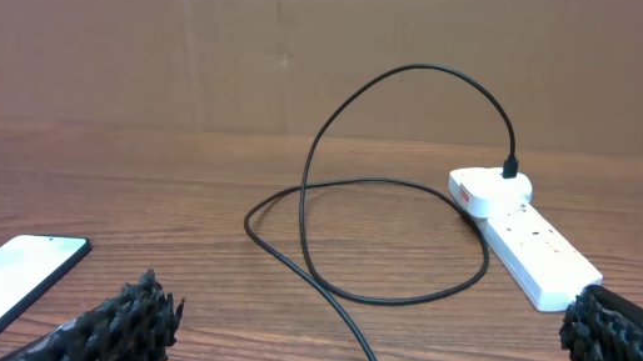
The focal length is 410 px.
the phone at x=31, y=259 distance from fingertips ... 402 millimeters.
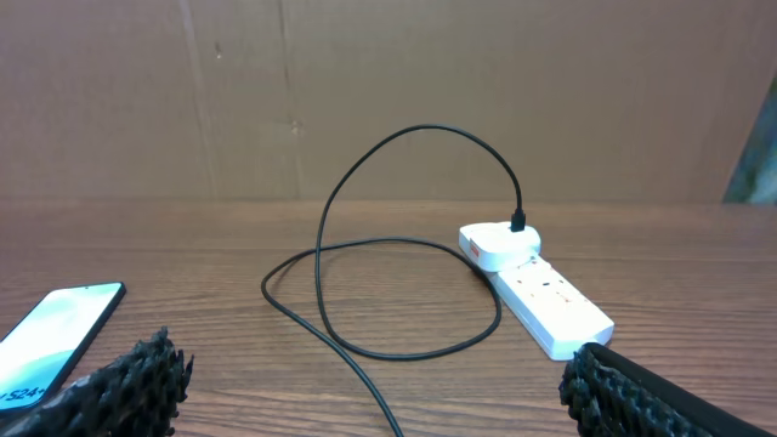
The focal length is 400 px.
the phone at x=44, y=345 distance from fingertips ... 396 millimeters.
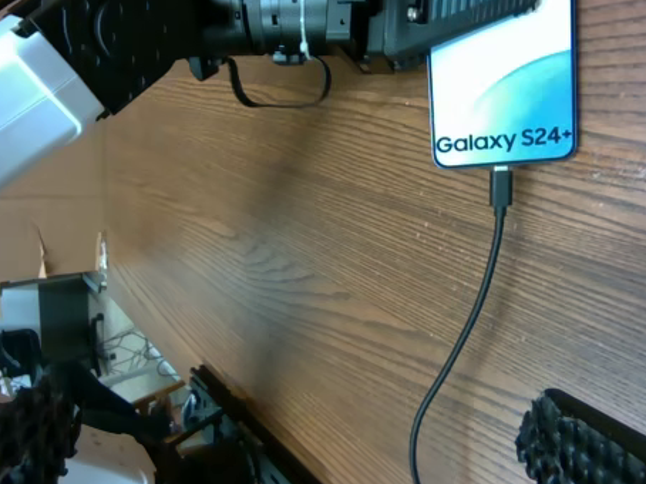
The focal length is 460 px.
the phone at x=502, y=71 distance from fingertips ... 247 millimeters.
